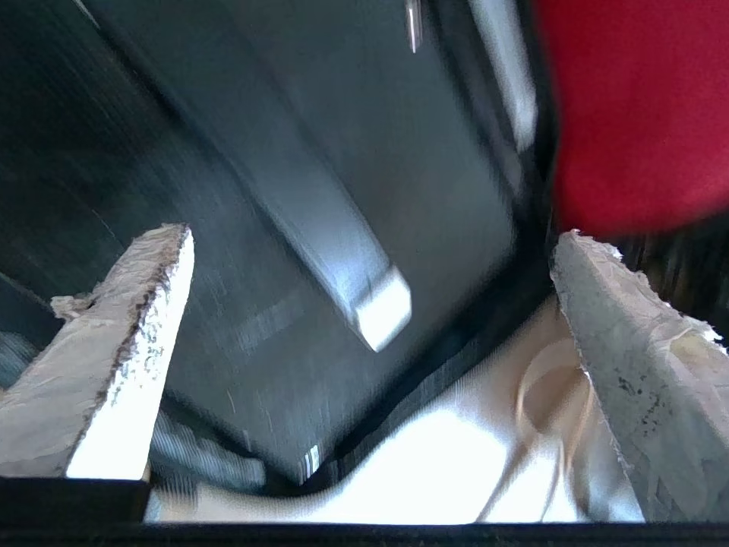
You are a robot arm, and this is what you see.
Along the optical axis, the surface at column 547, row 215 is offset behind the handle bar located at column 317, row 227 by 6.2 centimeters.
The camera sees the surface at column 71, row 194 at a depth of 13.5 centimeters.
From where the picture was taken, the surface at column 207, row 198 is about 15.5 centimeters away.
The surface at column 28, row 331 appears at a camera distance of 14.3 centimeters.
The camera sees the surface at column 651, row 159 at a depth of 21.0 centimeters.
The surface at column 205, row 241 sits 16.0 centimeters from the camera.
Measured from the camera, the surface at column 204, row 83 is 14.1 centimeters away.
